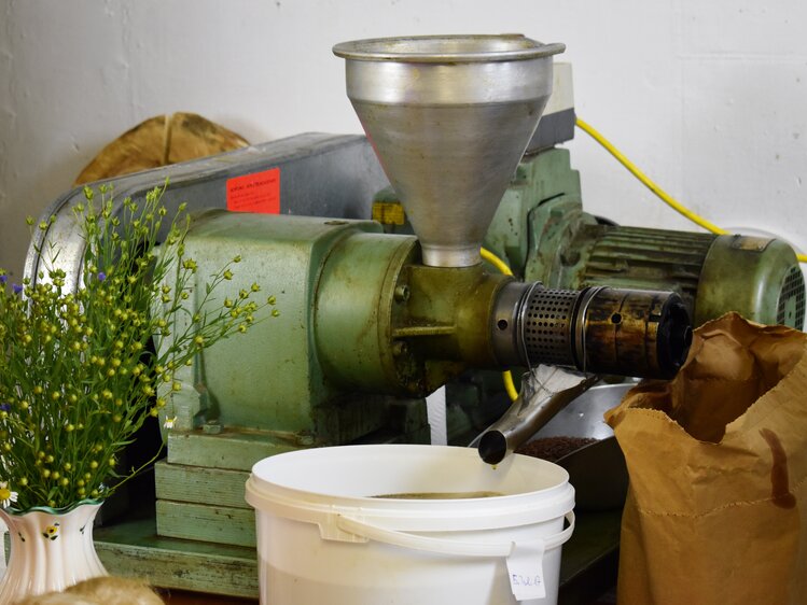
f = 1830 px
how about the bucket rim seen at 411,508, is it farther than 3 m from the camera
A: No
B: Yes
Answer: A
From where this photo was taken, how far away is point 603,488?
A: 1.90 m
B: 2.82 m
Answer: A
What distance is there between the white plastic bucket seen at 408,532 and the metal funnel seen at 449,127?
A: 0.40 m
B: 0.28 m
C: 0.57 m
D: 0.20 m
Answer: A
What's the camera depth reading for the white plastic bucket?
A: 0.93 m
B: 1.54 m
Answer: B
